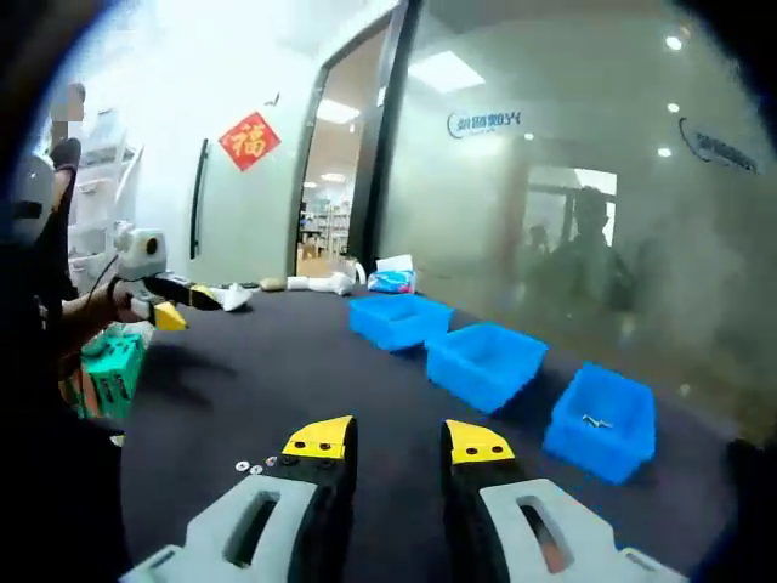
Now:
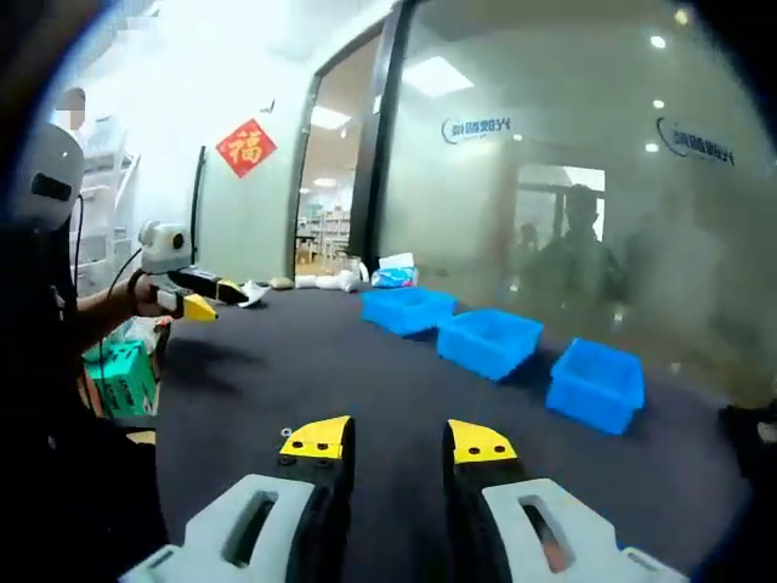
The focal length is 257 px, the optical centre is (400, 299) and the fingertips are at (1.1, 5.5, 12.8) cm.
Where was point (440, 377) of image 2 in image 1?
[429, 400]
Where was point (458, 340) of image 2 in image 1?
[449, 364]
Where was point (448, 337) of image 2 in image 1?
[438, 359]
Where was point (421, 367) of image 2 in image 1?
[409, 388]
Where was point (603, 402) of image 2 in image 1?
[608, 451]
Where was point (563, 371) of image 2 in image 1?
[565, 412]
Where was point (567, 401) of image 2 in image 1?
[567, 444]
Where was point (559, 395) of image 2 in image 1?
[558, 437]
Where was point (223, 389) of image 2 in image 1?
[199, 397]
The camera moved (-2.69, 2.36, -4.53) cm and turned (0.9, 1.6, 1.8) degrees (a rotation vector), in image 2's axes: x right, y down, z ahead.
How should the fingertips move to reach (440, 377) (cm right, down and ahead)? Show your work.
Same point in image 1: (429, 400)
Lens distortion: too large to triangulate
Depth by eye ≈ 31.4 cm
Right of the camera ≈ 5.0 cm
Down from the camera ≈ 9.9 cm
From the fingertips = (right, down, depth) - fingertips = (5.0, 9.9, 31.4) - (1.1, 5.5, 12.8) = (3.9, 4.4, 18.6) cm
Between the fingers? no
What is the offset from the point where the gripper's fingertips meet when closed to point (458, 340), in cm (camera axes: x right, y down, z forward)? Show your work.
Same point in image 1: (449, 364)
Lens distortion: small
With the camera's turn undone = (449, 364) rotated by (-0.9, -1.6, -1.8) degrees = (444, 367)
Shift in y = 367 - 340 = 27 px
Pixels from centre = 367 - 299 = 68 px
Depth = (focal length × move down - pixels from centre × move ahead) / shift = (257 × 2.36 - 68 × (-4.53)) / 27 = (606.52 - (-308.04)) / 27 = 914.56 / 27 = 33.9 cm
Right of the camera ≈ 7.8 cm
Down from the camera ≈ 5.6 cm
From the fingertips = (right, down, depth) - fingertips = (7.8, 5.6, 33.9) - (1.1, 5.5, 12.8) = (6.7, 0.1, 21.1) cm
Between the fingers? no
